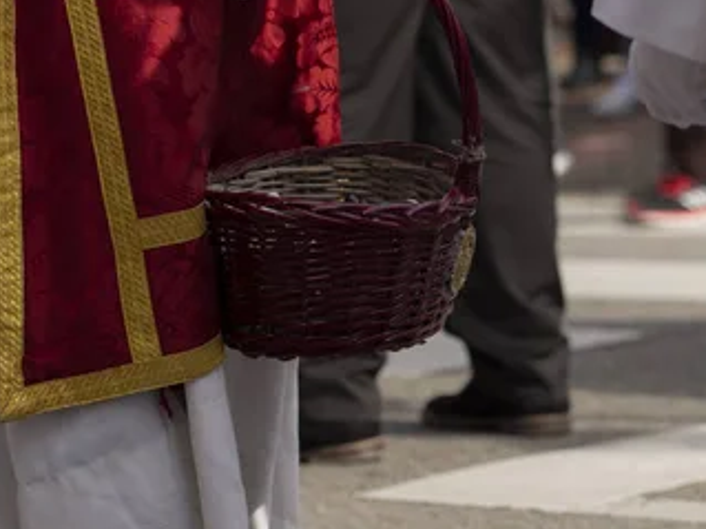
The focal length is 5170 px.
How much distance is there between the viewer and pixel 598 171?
958 inches

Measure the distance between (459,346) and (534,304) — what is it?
291 centimetres

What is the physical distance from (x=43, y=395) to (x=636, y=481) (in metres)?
4.29

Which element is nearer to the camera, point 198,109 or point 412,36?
point 198,109

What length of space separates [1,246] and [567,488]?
4.21m

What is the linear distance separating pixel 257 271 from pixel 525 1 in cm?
493

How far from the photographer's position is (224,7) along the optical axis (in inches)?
226

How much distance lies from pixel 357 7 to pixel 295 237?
166 inches

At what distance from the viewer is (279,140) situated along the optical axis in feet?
19.6

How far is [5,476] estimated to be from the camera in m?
5.67

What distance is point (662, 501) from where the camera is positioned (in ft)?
30.5

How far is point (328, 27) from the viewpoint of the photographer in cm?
611

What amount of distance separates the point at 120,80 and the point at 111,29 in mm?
60

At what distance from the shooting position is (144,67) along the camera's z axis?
17.9ft

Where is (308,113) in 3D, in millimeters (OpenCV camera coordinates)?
(-51, -175, 6007)

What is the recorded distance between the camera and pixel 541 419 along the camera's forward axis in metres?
10.5

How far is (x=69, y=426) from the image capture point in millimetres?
5525

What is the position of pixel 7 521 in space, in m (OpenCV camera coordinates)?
(-0.38, 0.28, 5.69)

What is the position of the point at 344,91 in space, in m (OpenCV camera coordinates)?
(-0.02, -0.32, 9.62)

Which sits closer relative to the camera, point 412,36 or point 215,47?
point 215,47
